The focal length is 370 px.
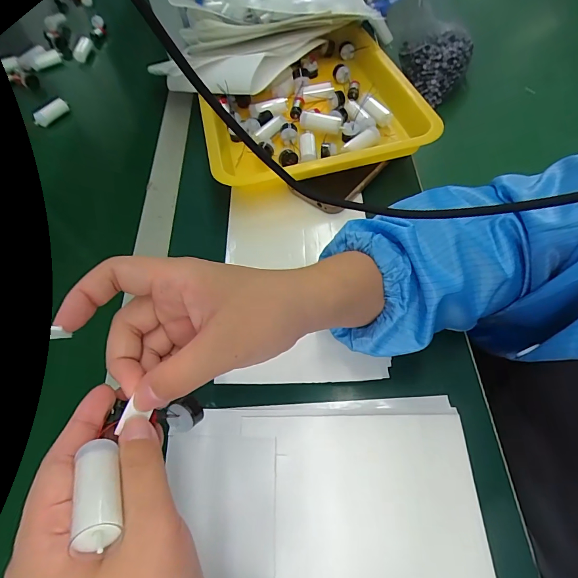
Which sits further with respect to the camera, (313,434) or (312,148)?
(312,148)

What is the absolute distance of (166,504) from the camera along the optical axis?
177 mm

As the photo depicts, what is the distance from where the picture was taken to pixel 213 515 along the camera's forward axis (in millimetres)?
276

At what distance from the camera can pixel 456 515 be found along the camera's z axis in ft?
0.894

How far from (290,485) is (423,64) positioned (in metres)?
1.921

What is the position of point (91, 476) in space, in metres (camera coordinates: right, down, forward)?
(-0.093, 0.088, 0.176)

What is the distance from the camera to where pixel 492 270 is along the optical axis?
11.32 inches

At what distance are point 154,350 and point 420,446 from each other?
0.217 m

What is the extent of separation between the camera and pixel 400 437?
30.0 cm

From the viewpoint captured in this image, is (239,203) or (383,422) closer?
(383,422)

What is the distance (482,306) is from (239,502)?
24.3cm

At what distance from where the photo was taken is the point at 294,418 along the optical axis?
1.032ft

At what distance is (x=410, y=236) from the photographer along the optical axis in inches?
10.36

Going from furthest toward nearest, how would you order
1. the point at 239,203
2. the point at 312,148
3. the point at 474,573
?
the point at 312,148 → the point at 239,203 → the point at 474,573

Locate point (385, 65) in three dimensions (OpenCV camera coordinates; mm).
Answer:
(135, -313, 521)

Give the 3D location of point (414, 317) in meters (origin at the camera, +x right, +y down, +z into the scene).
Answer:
(0.095, 0.022, 0.283)

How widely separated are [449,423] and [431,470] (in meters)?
0.039

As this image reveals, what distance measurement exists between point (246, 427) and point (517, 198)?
287mm

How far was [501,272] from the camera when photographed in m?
0.288

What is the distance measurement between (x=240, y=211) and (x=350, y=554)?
0.321m

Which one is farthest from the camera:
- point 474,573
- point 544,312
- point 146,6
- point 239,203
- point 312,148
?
point 312,148

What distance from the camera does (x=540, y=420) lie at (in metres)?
0.280
